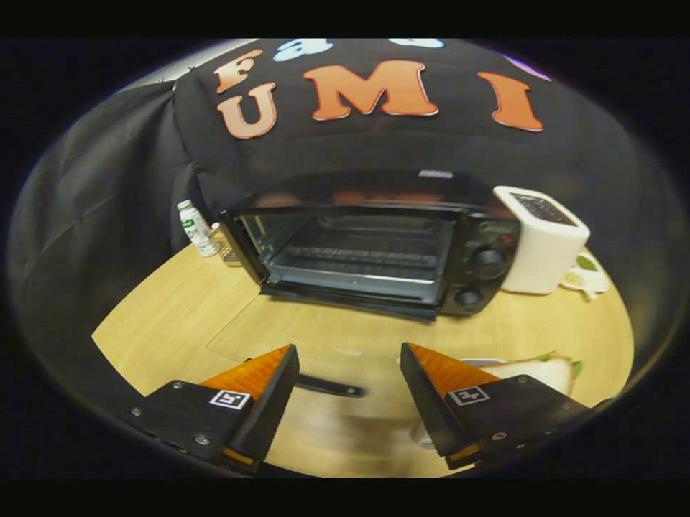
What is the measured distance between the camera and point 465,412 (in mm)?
58

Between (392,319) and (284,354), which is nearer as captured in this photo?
(284,354)

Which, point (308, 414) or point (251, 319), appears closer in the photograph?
point (308, 414)

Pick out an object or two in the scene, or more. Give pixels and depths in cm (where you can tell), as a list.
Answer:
- small dish (588,279)
- wooden table (169,322): 40.7 cm
- white boxy appliance (543,241): 23.6 cm
- black toaster oven (377,248)
- dark door handle (332,387): 22.8 cm
- sandwich (547,370)

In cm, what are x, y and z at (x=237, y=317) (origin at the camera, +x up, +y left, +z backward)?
(-12.3, 19.9, -39.0)

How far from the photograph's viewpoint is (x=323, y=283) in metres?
0.378

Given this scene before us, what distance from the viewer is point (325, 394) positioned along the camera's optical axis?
0.249 metres

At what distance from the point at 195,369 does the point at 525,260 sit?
1.828 feet

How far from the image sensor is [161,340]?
14.18 inches

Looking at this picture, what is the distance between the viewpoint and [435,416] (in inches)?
2.76

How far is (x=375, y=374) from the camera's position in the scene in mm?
260

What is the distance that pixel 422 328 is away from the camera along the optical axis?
0.995 feet

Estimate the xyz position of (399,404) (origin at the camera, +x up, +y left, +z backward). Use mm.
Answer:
(-195, -64, -219)

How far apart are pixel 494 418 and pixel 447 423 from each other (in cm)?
1.8

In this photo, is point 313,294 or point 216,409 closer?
point 216,409

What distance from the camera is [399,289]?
338mm

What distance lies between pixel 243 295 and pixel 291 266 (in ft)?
0.441

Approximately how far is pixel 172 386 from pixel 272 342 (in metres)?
0.281
